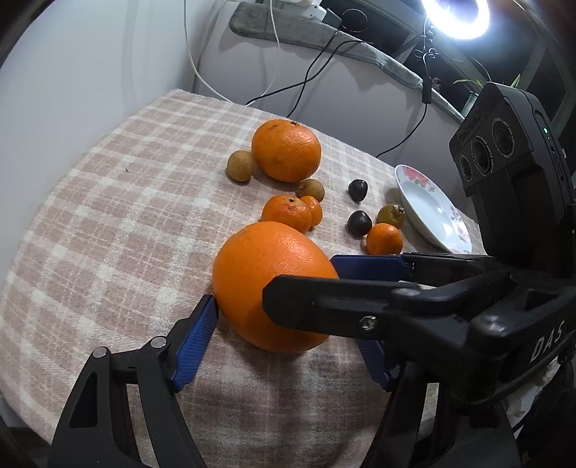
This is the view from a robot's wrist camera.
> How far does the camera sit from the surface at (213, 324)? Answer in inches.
About 4.1 inches.
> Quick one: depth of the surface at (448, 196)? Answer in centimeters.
I'd estimate 58.6 centimeters.
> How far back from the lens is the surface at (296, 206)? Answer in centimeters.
That's 16.5 centimeters.
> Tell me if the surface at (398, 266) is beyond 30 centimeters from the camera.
no
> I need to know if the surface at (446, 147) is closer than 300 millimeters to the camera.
no
